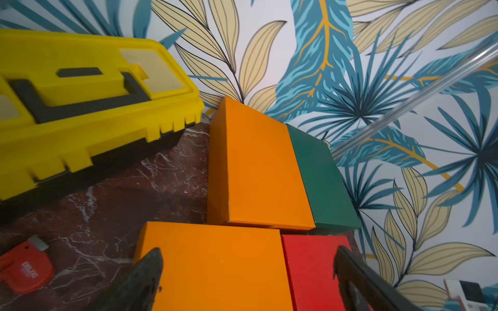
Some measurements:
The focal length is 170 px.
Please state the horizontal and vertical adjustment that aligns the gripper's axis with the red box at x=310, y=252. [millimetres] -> Right: 138 mm, down: 269 mm.
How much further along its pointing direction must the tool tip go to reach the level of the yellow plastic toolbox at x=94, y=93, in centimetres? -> 19.0 cm.
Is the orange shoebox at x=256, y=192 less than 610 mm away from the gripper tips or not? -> Yes.
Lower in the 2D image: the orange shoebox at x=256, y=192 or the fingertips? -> The fingertips.
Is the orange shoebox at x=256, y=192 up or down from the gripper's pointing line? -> Down.
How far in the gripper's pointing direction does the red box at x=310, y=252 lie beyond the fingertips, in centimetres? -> 19.3 cm.
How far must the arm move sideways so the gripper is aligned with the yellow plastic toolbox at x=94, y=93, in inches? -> Left: 8.5 in.
